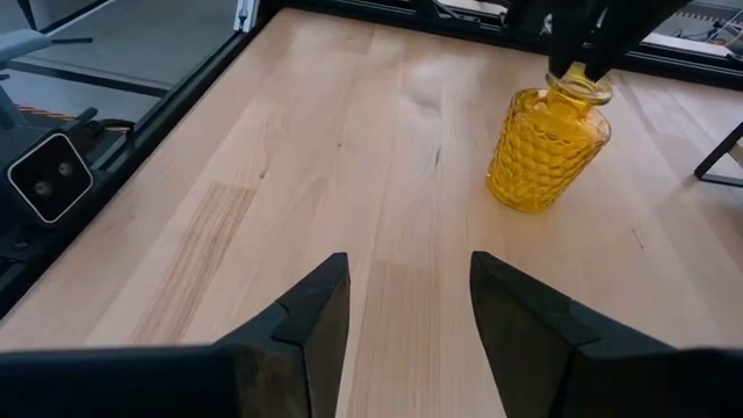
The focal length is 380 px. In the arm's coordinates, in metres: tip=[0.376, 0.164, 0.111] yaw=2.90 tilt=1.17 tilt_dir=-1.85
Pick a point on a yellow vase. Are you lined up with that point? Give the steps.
Yellow vase: at (555, 134)
Where the gripper would land if it went straight down: (369, 413)
Offset right in the image ≈ 0.117 m
Offset up in the image ≈ 0.152 m
Image right, in the arm's axes = (cos(yaw), sin(yaw)) = (cos(2.90), sin(2.90)) = (-0.971, 0.239)
Image up, in the arm's axes = (-sin(yaw), cos(yaw)) = (-0.239, -0.971)
Move = offset right × image right + offset up × image up = 0.117 × (-0.971, 0.239) + 0.152 × (-0.239, -0.971) = (-0.150, -0.120) m
Target = tip + move = (0.376, 0.164) + (-0.150, -0.120) = (0.226, 0.044) m
Length of the move = √((-0.150)² + (-0.120)²) = 0.192 m
Lined up (within 0.02 m)? 0.192 ≥ 0.02, so no
